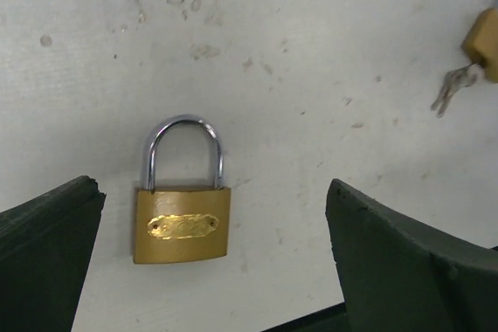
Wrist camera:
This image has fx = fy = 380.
### Taking the key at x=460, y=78 as the fixed target, in which direction, right or left, must the brass padlock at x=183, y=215 travel within the frame?
right

### Answer up or down. In the frame, which way is the key from the brass padlock?
up

